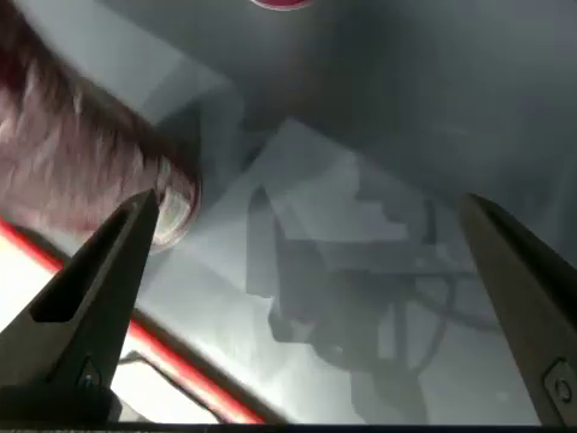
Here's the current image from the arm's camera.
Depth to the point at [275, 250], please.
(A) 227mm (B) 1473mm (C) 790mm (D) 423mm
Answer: (A) 227mm
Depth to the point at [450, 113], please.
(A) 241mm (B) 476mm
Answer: (A) 241mm
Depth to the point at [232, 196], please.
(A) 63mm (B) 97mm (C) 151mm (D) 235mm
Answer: (D) 235mm
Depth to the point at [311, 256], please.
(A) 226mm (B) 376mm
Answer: (A) 226mm
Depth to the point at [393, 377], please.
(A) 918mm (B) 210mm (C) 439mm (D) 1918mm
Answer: (B) 210mm
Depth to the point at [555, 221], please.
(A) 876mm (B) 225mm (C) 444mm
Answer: (B) 225mm
